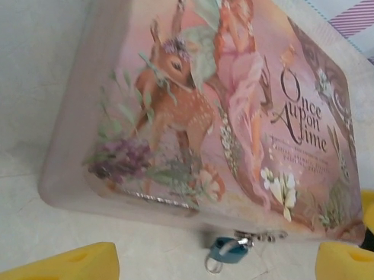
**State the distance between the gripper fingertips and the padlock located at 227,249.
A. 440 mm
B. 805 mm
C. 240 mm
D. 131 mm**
D

